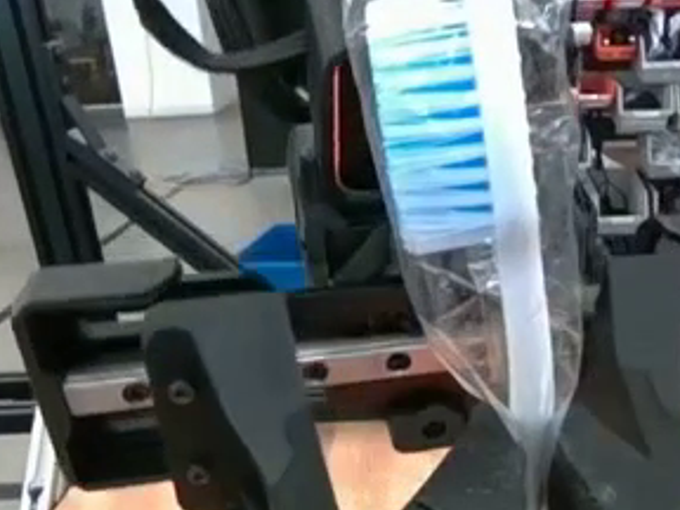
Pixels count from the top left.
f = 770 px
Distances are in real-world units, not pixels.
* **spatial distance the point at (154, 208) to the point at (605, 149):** 1804 mm
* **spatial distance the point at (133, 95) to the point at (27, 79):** 4939 mm
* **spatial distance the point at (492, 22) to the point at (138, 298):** 99 mm
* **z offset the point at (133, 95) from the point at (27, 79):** 4726 mm
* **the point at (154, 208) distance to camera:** 573 mm
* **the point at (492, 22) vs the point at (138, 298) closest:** the point at (492, 22)
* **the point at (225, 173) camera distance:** 4685 mm
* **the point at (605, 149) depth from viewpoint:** 2118 mm
